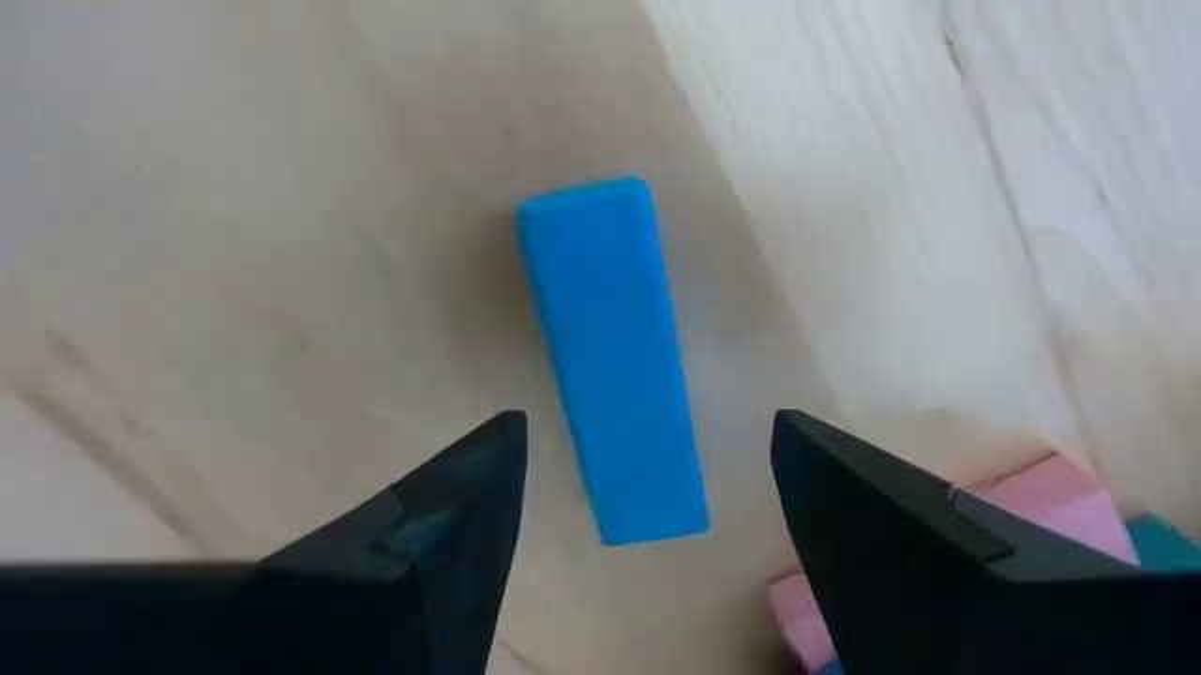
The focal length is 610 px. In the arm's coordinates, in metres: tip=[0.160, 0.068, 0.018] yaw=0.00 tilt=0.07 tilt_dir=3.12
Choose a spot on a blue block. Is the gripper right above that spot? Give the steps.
Blue block: pixel (614, 357)
Spot straight below the gripper: (656, 408)
Gap right in the picture: about -0.008 m
Gap up in the picture: about 0.011 m
Picture right, in the arm's axes = (cos(yaw), sin(yaw)) = (cos(0.00), sin(0.00)) = (1.000, 0.000)
Picture up, in the arm's axes = (-sin(yaw), cos(yaw)) = (0.000, 1.000)
Move = gap right * picture right + gap up * picture up = -0.008 * (1.000, 0.000) + 0.011 * (0.000, 1.000) = (-0.008, 0.011) m
Goal = tip + move = (0.160, 0.068) + (-0.008, 0.011) = (0.152, 0.079) m
Length of the move = sqrt((-0.008)^2 + 0.011^2) = 0.014 m
Lined up (within 0.02 m)? 0.014 < 0.02, so yes
